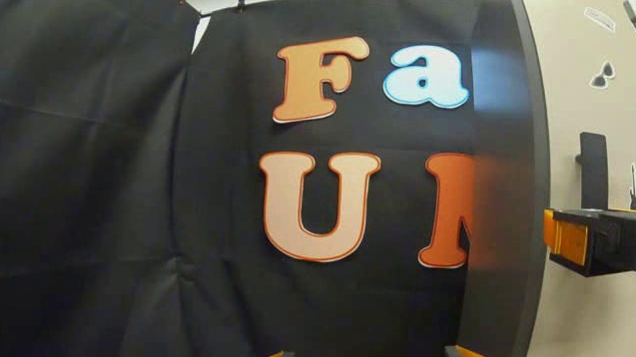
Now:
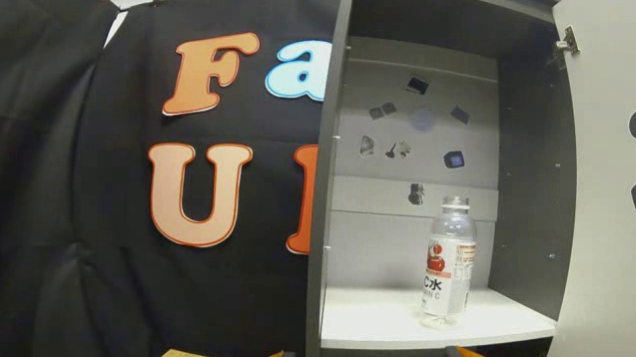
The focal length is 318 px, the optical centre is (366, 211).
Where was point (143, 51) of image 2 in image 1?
[238, 56]
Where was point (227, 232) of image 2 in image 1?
[353, 246]
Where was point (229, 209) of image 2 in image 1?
[355, 222]
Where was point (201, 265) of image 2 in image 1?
[320, 281]
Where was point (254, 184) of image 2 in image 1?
[382, 195]
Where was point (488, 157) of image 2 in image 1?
hidden
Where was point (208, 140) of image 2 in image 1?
[329, 148]
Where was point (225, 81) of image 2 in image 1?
[339, 87]
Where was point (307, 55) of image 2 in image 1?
[422, 60]
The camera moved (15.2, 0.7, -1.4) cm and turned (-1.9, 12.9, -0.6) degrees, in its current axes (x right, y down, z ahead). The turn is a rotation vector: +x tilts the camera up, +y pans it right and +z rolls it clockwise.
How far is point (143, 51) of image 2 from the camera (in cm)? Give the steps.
In image 1: (238, 56)
Lens distortion: too large to triangulate
Estimated depth ≈ 71.5 cm
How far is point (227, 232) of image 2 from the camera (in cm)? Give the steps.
In image 1: (353, 246)
Lens distortion: too large to triangulate
Estimated depth ≈ 74.9 cm
